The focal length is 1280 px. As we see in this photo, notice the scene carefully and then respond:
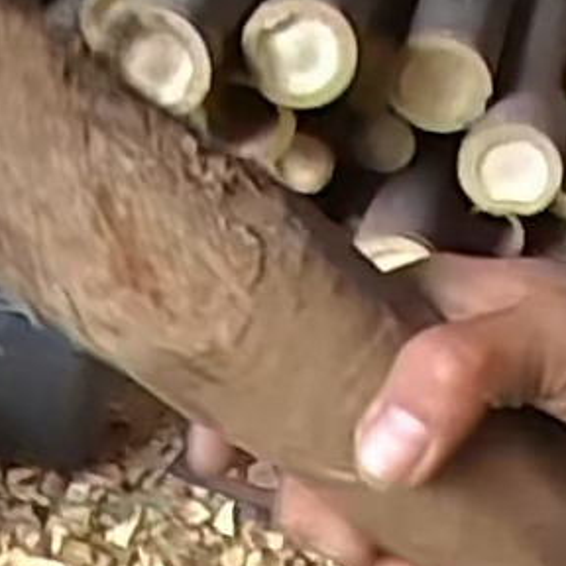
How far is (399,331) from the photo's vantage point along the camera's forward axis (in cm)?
31.8

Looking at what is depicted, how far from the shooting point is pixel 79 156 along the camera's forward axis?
300 millimetres

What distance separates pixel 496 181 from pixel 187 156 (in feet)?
1.993

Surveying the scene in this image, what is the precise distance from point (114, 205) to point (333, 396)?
0.069 m

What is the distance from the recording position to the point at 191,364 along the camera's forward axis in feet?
1.013

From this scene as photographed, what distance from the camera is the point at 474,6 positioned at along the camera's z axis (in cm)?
98.0

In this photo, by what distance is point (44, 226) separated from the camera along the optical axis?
0.302 m

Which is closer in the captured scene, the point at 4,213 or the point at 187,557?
the point at 4,213

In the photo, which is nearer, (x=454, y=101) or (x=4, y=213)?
(x=4, y=213)

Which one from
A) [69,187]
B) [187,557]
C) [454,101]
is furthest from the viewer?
[454,101]

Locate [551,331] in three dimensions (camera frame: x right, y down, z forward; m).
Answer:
(0.062, 0.011, 0.303)

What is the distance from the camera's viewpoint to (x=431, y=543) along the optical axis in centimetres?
32.8

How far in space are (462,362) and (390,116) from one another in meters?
0.714

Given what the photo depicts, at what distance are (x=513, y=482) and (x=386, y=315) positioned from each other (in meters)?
0.053

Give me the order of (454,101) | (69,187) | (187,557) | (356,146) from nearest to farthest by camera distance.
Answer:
(69,187) < (187,557) < (454,101) < (356,146)

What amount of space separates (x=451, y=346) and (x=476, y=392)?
1.2 centimetres

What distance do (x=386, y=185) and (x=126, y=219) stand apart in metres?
0.769

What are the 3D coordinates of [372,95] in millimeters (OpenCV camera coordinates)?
(66, -139, 961)

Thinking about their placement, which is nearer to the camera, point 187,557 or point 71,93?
point 71,93

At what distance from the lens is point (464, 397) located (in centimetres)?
29.3

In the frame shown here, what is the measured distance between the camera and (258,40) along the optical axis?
825 millimetres

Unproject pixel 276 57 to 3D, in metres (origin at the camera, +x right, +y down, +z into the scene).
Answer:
(-0.005, -0.145, 0.828)

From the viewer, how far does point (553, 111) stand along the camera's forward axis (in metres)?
0.918
